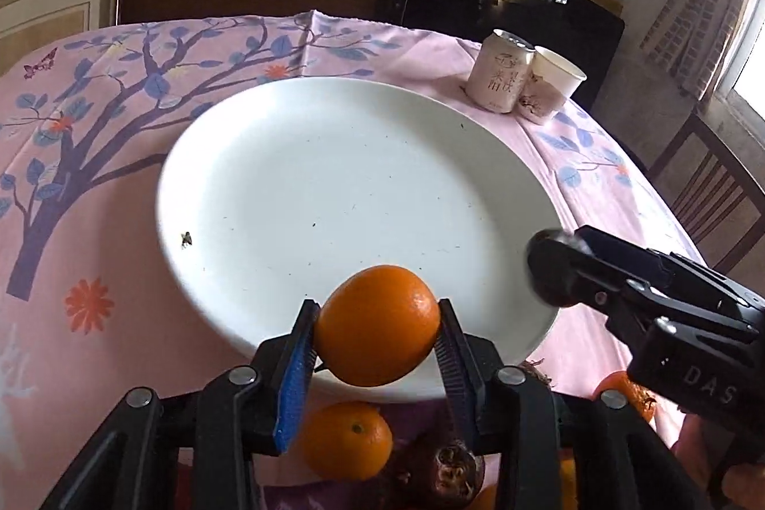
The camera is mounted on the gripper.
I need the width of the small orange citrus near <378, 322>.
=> Roughly 0.039 m
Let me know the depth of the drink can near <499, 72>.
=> Roughly 0.351 m
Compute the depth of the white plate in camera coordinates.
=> Roughly 0.228 m
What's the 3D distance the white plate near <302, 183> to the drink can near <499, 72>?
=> Roughly 0.266 m
